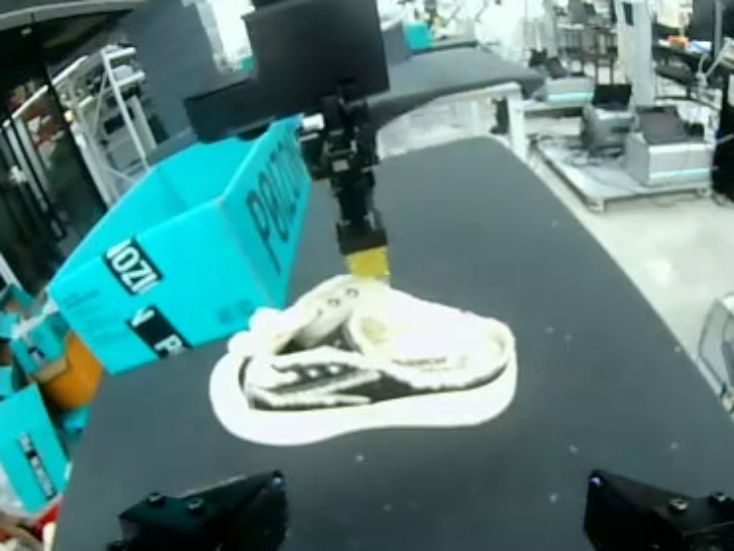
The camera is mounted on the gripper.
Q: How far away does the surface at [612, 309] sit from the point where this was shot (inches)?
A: 13.3
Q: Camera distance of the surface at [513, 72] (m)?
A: 1.278
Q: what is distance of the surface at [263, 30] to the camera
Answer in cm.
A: 18.3
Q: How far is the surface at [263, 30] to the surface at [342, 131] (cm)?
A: 7.2
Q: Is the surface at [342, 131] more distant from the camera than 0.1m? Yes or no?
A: Yes.
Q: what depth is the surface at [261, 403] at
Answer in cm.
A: 30.9
